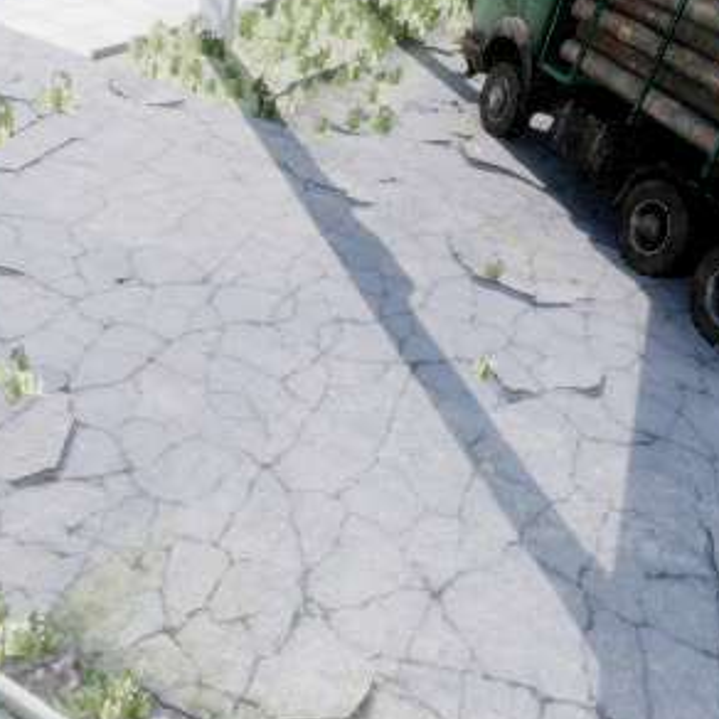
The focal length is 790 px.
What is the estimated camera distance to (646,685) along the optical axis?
551 centimetres

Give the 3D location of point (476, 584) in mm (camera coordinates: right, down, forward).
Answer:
(828, 1602, 5831)

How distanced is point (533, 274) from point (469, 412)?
3132 mm

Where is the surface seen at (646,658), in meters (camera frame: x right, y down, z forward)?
(1.97, 2.05, 5.69)

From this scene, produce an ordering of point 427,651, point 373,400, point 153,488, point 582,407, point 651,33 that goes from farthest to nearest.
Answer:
point 651,33 > point 582,407 > point 373,400 > point 153,488 > point 427,651

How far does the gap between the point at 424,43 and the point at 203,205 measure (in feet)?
34.4

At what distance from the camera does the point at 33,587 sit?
495cm

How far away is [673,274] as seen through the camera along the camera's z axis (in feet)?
33.7

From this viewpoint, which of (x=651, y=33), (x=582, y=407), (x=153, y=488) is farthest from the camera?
(x=651, y=33)

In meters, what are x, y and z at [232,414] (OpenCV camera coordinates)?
(-1.08, 0.45, 6.61)

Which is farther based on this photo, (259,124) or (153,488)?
(259,124)

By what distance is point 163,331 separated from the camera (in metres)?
7.28

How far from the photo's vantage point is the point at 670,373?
8770 millimetres

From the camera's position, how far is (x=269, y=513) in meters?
5.88

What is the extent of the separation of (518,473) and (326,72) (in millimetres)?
9833

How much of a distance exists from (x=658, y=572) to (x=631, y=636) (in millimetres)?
753

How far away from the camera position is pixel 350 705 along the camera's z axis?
15.7ft

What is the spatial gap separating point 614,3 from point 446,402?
6.63 m

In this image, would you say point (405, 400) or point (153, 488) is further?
point (405, 400)

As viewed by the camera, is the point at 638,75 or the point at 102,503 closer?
the point at 102,503

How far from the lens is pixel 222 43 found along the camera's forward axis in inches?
540

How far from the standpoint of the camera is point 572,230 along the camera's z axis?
36.9 feet

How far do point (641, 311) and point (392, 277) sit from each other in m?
3.14
